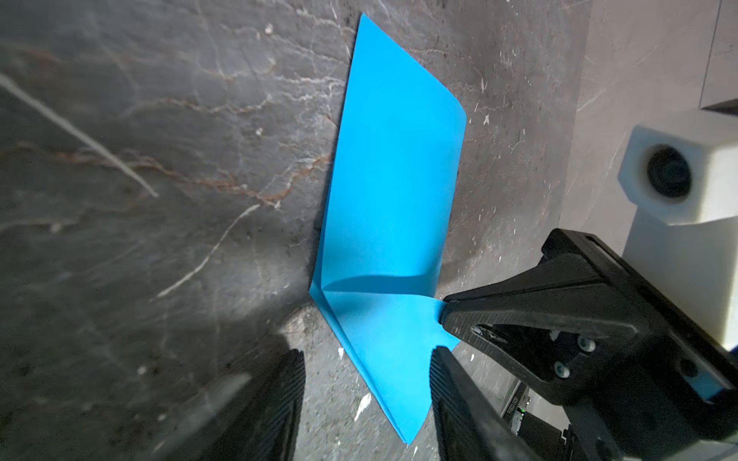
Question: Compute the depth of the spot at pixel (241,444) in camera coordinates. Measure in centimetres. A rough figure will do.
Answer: 6

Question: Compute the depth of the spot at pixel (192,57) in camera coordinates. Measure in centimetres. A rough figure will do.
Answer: 6

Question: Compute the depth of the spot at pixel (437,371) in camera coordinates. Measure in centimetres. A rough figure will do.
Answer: 9

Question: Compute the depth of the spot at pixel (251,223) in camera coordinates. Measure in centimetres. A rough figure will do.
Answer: 8

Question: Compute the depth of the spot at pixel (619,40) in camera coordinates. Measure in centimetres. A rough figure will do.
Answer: 52

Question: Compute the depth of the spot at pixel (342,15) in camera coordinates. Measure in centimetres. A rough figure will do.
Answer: 9

